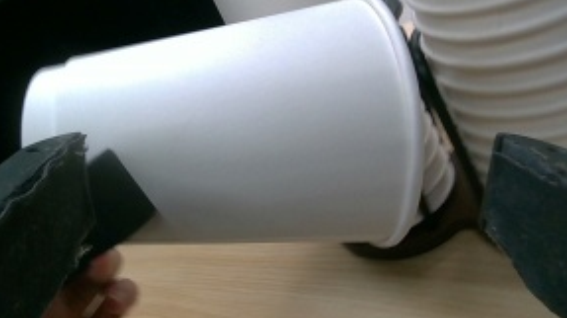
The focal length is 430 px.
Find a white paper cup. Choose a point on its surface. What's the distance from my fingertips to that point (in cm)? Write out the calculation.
Where the fingertips would meet: at (283, 151), depth ≈ 11.2 cm
White paper cup: at (267, 147), depth ≈ 12.2 cm
Ahead = object depth − fingertip depth = 12.2 − 11.2 = 1.0 cm
Right of the fingertips ≈ -0.4 cm
Down from the fingertips ≈ -0.1 cm
Distance = √(ahead² + right² + down²) = √(1.0² + (-0.4)² + (-0.1)²) = 1.1 cm
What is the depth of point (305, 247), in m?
0.339
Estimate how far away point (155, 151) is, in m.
0.124
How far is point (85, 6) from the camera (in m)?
1.264
